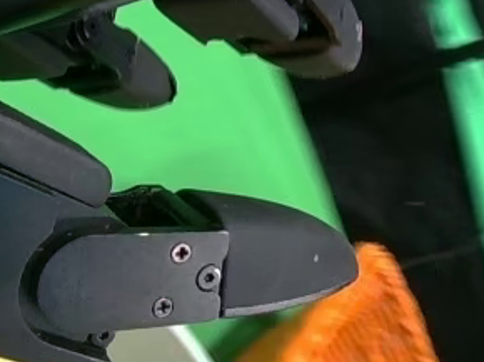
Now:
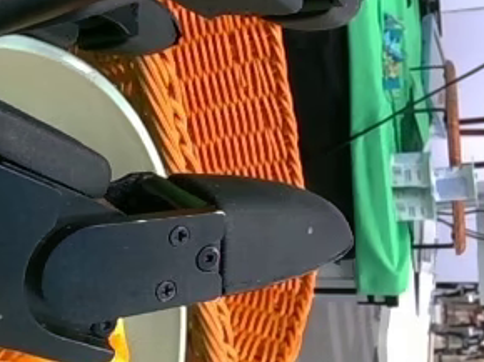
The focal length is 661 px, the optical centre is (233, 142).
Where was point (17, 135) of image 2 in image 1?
on the gripper
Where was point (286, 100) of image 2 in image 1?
out of view
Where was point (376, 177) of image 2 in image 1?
out of view
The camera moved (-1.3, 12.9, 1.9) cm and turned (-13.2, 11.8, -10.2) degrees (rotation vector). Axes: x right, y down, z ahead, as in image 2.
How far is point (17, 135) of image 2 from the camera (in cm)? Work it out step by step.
In image 1: it moves with the camera, so can't triangulate
Estimated depth: about 9.3 cm
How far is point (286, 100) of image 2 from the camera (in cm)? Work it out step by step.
In image 1: out of view, so can't triangulate
Estimated depth: about 43.5 cm
